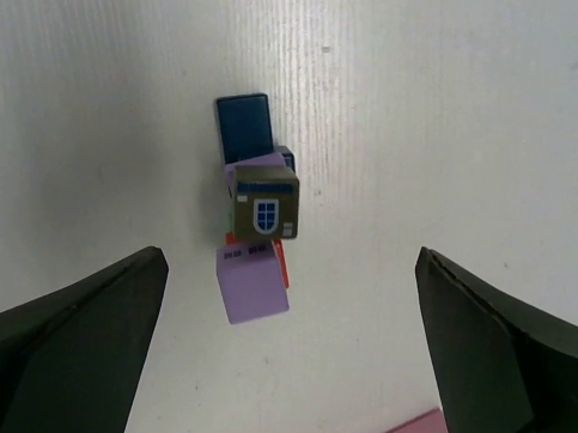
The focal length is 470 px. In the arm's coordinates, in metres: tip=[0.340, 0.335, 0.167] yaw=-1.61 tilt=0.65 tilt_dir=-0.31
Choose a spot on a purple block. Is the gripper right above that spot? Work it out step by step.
Purple block: pixel (250, 276)
Spot straight below the gripper: (267, 205)
Gap right in the image: about -0.009 m
Gap up in the image: about -0.034 m
Image right, in the arm's axes = (cos(yaw), sin(yaw)) = (cos(-1.61), sin(-1.61)) = (-0.039, -0.999)
Image up, in the arm's axes = (-sin(yaw), cos(yaw)) = (0.999, -0.039)
Move = gap right * image right + gap up * image up = -0.009 * (-0.039, -0.999) + (-0.034) * (0.999, -0.039) = (-0.034, 0.010) m
Target = tip + move = (0.340, 0.335) + (-0.034, 0.010) = (0.306, 0.345) m
Length of the move = sqrt((-0.034)^2 + 0.010^2) = 0.035 m
Lined up (within 0.02 m)? 0.035 >= 0.02, so no
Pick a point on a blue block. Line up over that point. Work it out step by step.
Blue block: pixel (242, 115)
Spot straight below the gripper: (267, 205)
Gap right in the image: about -0.006 m
Gap up in the image: about 0.035 m
Image right, in the arm's axes = (cos(yaw), sin(yaw)) = (cos(-1.61), sin(-1.61)) = (-0.039, -0.999)
Image up, in the arm's axes = (-sin(yaw), cos(yaw)) = (0.999, -0.039)
Move = gap right * image right + gap up * image up = -0.006 * (-0.039, -0.999) + 0.035 * (0.999, -0.039) = (0.035, 0.005) m
Target = tip + move = (0.340, 0.335) + (0.035, 0.005) = (0.375, 0.340) m
Length of the move = sqrt(0.035^2 + 0.005^2) = 0.035 m
Lined up before the move (within 0.02 m)? 0.035 >= 0.02, so no
